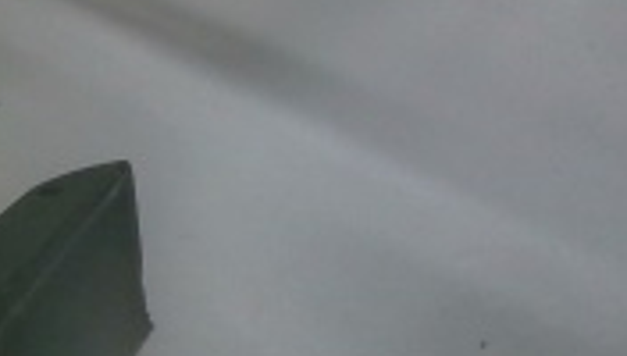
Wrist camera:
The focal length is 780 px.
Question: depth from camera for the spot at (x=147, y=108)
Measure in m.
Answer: 0.180m

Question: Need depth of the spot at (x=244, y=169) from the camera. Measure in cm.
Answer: 16.4cm

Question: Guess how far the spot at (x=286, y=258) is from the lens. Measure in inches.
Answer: 5.9in

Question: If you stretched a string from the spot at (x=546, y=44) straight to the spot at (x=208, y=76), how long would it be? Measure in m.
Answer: 0.076m

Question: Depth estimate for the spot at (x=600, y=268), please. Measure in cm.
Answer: 13.2cm

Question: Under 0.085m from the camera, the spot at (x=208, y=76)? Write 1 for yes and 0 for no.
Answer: 0

